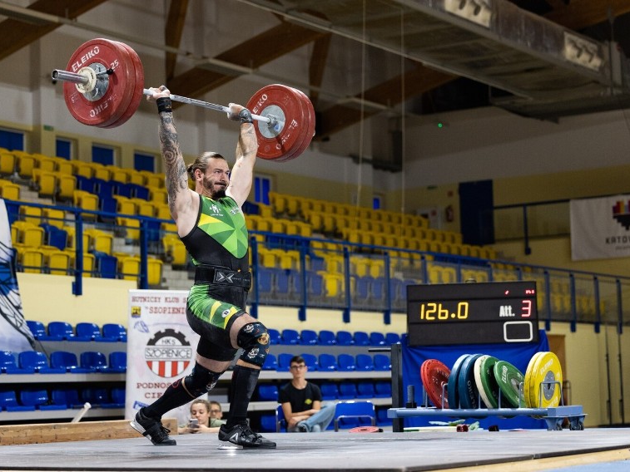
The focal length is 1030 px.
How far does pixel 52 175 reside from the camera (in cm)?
1695

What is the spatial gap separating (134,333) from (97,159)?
1031 cm

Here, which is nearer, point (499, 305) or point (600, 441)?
point (600, 441)

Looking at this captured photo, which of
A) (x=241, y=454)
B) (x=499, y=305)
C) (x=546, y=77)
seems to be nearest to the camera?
(x=241, y=454)

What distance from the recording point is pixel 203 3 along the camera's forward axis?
21015mm

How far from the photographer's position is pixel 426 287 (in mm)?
9563

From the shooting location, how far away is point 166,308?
1033cm

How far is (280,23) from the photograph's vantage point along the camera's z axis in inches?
812

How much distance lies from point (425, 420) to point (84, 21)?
11753 mm

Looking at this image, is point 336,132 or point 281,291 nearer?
point 281,291

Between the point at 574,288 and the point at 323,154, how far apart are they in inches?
291

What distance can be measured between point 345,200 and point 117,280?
1312 centimetres

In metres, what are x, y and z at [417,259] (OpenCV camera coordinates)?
(1.64, 0.38, 16.51)

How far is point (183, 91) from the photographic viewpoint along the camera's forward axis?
20713mm

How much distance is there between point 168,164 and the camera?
5356 mm

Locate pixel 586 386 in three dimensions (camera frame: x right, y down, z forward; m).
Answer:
(5.37, 2.99, 20.44)

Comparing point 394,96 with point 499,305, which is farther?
point 394,96

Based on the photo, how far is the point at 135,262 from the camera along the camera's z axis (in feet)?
41.0

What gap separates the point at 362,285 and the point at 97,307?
15.8 feet

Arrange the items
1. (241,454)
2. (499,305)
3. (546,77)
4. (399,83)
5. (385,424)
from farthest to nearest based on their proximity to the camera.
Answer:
1. (399,83)
2. (546,77)
3. (385,424)
4. (499,305)
5. (241,454)

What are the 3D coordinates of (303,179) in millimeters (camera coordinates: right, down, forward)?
(-271, -1326, 23905)

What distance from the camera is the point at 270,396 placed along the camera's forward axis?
13.0 meters

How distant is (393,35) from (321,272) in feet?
13.9
